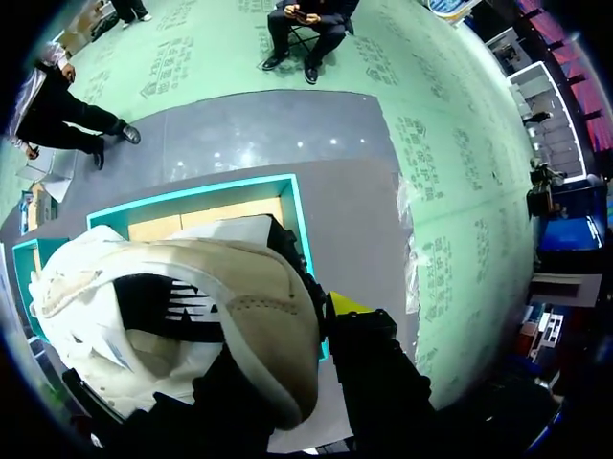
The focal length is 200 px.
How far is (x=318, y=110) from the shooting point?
50.76 inches

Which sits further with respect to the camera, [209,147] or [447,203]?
[447,203]

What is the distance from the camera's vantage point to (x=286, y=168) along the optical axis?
41.9cm

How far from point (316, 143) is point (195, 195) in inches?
44.60

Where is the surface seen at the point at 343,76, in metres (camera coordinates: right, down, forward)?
(0.275, -1.223, 1.389)

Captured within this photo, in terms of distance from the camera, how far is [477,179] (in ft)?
5.993

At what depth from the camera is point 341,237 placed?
1.460ft

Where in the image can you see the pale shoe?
(192, 316)

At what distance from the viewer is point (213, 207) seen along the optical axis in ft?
1.176

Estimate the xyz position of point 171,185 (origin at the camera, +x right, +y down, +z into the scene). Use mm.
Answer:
(-286, -71, 344)

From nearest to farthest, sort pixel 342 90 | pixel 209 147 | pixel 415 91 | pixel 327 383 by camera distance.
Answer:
pixel 327 383 < pixel 209 147 < pixel 342 90 < pixel 415 91

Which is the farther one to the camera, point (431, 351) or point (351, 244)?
point (431, 351)

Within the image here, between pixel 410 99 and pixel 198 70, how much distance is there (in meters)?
1.926

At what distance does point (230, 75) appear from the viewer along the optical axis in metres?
1.130

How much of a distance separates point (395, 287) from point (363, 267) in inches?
4.73

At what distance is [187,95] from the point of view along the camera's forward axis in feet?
3.413

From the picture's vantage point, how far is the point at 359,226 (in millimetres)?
459

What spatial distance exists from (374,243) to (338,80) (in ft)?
4.932
